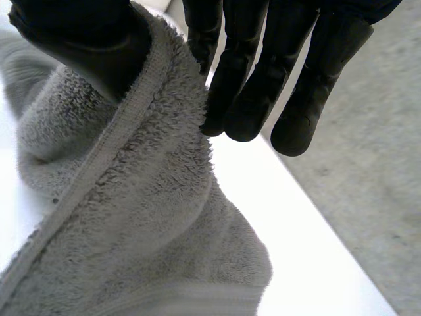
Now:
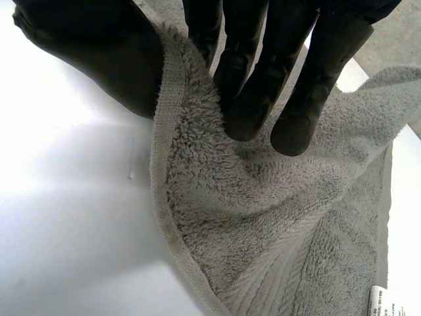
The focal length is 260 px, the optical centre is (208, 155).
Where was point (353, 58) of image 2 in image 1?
hidden
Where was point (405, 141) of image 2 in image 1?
[255, 157]
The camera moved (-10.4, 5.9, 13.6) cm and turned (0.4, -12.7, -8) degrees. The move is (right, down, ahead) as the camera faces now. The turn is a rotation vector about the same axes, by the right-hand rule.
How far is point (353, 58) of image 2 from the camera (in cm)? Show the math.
In image 1: hidden, so can't triangulate
Depth ≈ 64.2 cm
